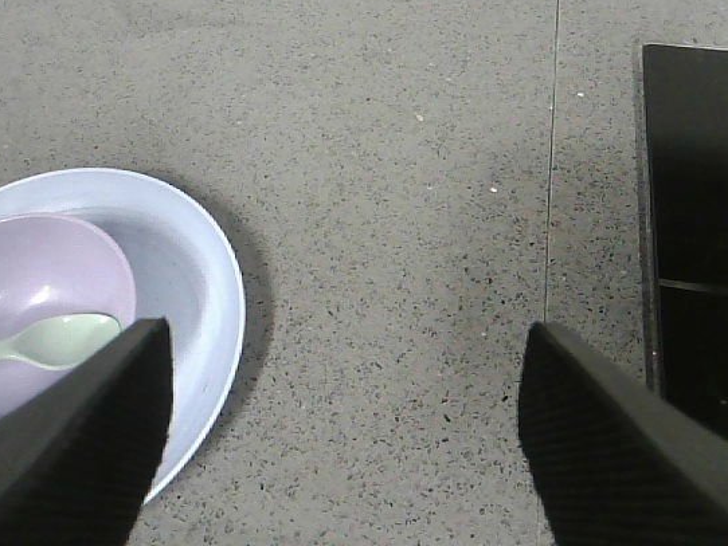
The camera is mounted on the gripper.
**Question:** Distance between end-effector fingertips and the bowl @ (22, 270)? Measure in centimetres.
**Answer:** around 34.9 cm

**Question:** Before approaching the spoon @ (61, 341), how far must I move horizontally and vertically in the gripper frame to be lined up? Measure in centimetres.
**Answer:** left by 16.2 cm; down by 13.6 cm

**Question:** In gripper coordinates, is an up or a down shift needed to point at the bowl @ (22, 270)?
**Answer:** down

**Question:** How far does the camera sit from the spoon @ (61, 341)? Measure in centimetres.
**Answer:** around 37.8 cm

